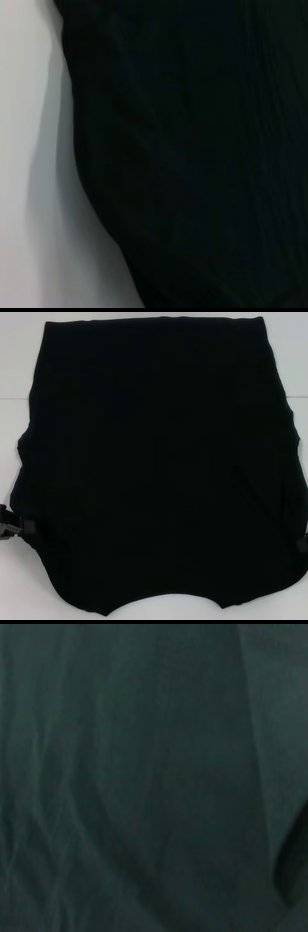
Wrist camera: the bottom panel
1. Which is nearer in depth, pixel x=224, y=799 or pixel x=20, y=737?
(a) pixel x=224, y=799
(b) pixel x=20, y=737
a
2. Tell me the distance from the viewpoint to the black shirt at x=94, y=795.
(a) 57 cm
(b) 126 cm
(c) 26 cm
c
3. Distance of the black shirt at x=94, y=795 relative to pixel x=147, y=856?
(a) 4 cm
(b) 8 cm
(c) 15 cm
a
